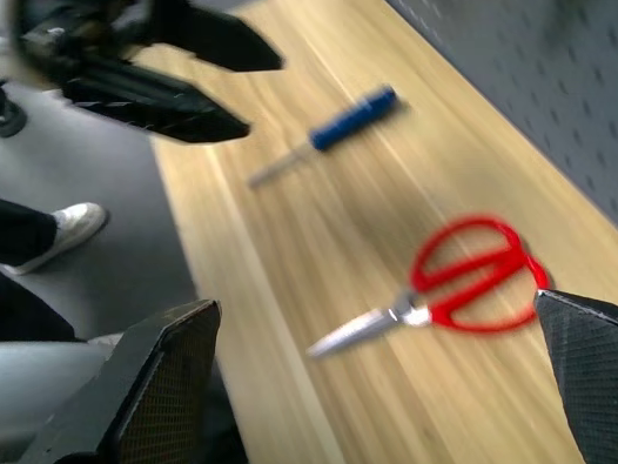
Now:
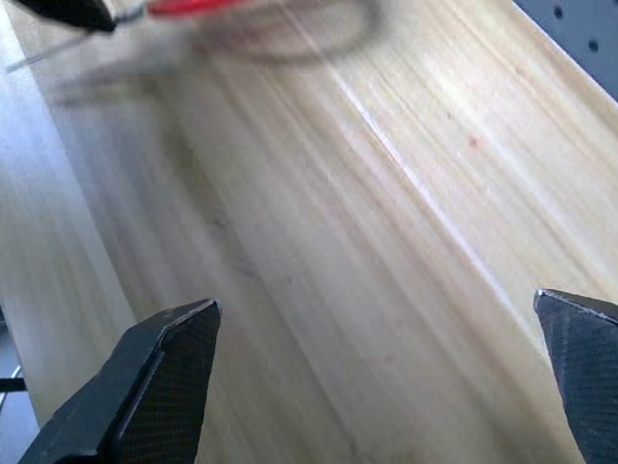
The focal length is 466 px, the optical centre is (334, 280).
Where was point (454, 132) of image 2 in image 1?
hidden
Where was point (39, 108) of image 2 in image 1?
[280, 314]
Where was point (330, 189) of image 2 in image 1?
[519, 414]
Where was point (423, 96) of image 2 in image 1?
hidden
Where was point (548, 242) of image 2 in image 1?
out of view
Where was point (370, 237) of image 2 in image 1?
[555, 461]
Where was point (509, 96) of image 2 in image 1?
out of view
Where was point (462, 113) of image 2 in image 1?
out of view
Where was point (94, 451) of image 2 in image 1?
on the gripper
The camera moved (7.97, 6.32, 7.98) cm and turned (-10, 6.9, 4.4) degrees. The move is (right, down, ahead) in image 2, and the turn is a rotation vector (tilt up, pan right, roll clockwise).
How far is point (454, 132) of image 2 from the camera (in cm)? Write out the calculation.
Match in image 1: hidden, so can't triangulate
Depth by eye ≈ 21.2 cm
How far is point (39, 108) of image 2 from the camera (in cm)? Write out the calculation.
Match in image 1: (280, 314)
Lens distortion: small
Corrected for the turn = (280, 314) rotated by (10, -6.9, -4.4) degrees = (221, 239)
Parallax in x = 221 - 39 = 182 px
Pixels from centre = 221 - 334 = -113 px
Depth = (focal length × move right - pixels from centre × move ahead) / parallax = (466 × 7.97 - (-113) × 7.98) / 182 = (3714.02 - (-901.74)) / 182 = 4615.76 / 182 = 25.4 cm
